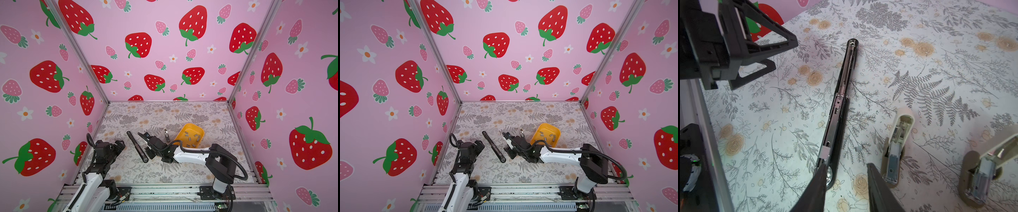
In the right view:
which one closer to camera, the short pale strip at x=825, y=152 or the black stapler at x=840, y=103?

short pale strip

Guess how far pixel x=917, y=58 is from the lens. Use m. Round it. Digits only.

0.27

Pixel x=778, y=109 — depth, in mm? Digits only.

257

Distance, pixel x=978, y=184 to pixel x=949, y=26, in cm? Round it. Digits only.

33

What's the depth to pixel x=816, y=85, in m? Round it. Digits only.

0.27

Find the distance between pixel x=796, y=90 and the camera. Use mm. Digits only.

273

